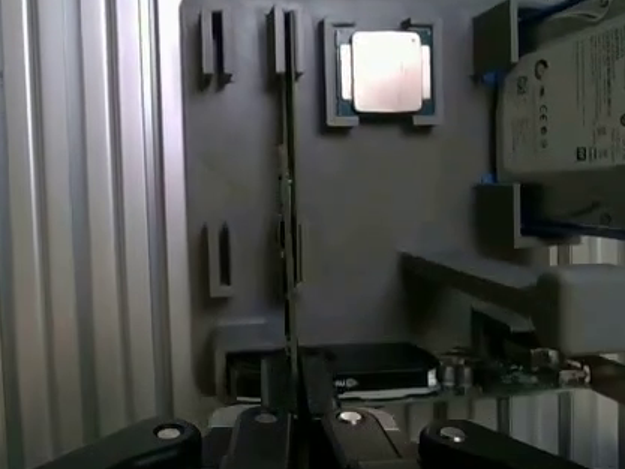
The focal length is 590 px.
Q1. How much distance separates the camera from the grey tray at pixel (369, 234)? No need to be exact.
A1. About 0.33 meters.

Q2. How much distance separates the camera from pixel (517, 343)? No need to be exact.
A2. About 0.32 meters.

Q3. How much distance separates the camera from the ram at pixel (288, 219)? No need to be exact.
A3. About 0.31 meters.

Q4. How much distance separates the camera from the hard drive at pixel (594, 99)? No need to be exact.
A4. About 0.27 meters.

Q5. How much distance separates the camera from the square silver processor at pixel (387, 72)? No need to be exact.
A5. About 0.31 meters.

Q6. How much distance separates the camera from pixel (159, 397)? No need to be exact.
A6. About 0.32 meters.

